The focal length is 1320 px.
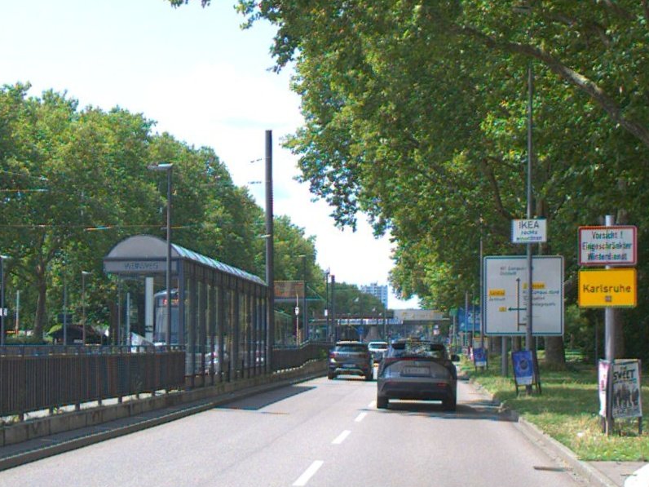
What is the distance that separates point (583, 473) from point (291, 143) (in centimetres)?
5026

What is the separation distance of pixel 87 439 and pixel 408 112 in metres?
31.2

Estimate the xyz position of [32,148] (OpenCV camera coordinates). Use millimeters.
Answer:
(-17192, -5392, 76768)

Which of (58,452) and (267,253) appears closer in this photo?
(58,452)

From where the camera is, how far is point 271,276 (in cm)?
4918

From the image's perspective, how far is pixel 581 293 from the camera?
22.3 m

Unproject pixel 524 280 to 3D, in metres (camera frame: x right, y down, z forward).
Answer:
(8.40, 1.51, 56.87)

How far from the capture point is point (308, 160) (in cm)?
6568

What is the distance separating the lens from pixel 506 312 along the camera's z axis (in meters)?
56.9

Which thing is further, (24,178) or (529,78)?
(24,178)

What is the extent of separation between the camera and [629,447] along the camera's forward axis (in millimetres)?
18918

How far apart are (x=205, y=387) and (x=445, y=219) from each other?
3141 centimetres

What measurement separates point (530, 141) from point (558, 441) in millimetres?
16777

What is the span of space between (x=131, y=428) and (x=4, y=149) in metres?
59.7

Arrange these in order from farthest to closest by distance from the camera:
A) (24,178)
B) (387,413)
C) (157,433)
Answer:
(24,178) > (387,413) > (157,433)

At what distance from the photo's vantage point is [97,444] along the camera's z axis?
60.2 feet

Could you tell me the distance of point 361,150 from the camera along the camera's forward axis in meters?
56.3

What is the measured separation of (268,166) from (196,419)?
998 inches

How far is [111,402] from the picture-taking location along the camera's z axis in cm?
2295

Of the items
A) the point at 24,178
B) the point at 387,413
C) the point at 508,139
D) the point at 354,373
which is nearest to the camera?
the point at 387,413

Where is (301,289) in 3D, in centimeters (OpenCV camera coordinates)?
(-107, 204, 6101)

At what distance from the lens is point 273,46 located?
106 feet

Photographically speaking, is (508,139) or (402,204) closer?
(508,139)
